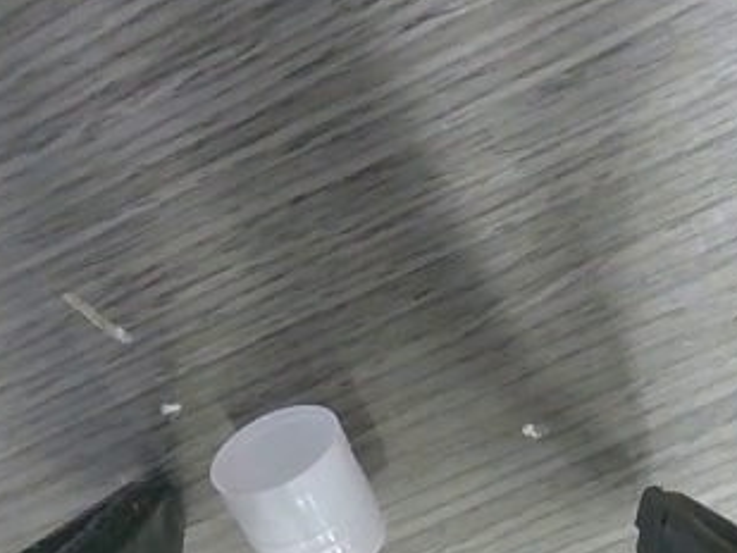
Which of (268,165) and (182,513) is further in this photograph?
(182,513)

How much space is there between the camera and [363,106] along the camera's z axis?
4.91 inches

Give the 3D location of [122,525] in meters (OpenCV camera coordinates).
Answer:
(-0.032, 0.033, 0.122)

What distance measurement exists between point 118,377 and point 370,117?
55mm

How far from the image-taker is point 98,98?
4.89 inches

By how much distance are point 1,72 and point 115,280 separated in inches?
1.19

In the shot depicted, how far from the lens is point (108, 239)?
13.2cm

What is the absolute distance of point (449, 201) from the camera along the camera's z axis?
0.428ft

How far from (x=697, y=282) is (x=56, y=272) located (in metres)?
0.09

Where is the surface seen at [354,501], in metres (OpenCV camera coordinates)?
(-0.002, 0.033, 0.134)

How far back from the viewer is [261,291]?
0.446 ft

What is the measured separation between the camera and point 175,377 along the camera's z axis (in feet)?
0.47

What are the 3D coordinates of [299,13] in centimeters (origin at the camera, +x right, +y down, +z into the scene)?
(-0.8, -3.2, 12.0)

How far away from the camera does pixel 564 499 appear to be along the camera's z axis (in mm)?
153

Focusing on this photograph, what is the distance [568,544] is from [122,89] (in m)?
0.10

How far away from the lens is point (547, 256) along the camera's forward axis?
134 millimetres

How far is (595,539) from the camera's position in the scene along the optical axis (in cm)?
15.7

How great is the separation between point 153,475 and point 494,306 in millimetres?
61

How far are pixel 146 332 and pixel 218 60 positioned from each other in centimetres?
4.1

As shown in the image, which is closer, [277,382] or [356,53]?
[356,53]

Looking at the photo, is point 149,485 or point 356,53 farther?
point 149,485
